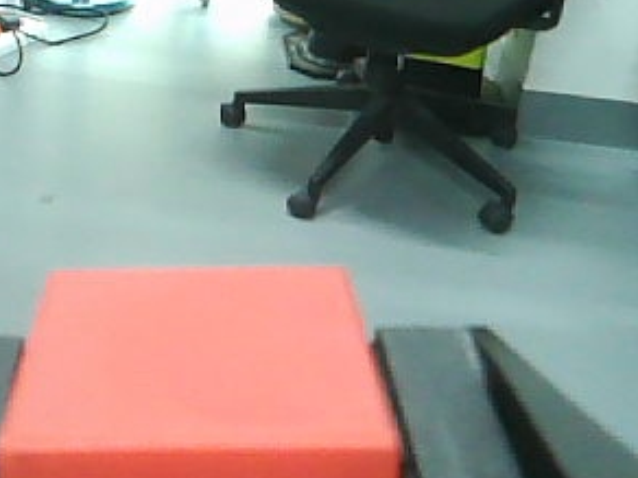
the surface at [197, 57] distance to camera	8.9 feet.
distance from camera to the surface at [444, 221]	7.1 feet.
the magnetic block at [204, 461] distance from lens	0.3 feet.
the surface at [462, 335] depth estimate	0.4 feet.
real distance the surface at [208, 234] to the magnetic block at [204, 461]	6.3 feet.
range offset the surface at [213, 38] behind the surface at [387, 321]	3.2 feet.
